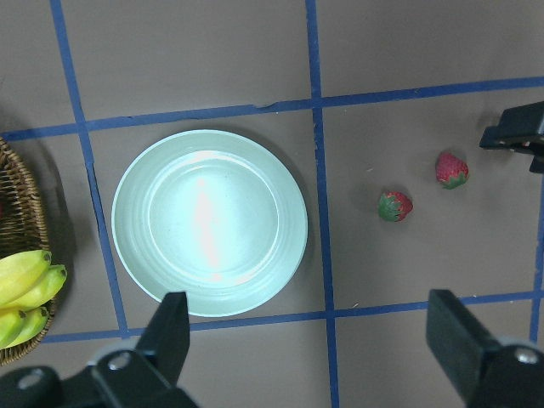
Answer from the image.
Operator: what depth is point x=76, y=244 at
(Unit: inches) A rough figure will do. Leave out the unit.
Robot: 17
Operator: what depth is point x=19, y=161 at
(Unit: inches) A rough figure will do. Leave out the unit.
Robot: 15
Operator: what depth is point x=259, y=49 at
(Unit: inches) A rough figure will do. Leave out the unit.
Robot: 15
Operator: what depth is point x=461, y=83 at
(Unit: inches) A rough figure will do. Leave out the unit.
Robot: 16
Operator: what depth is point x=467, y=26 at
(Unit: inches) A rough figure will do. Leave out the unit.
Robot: 15
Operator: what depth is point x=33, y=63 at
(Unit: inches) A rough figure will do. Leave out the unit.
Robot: 15
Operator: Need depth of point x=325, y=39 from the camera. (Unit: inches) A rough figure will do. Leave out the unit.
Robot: 15
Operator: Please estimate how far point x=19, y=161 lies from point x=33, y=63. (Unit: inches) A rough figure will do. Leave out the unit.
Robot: 4
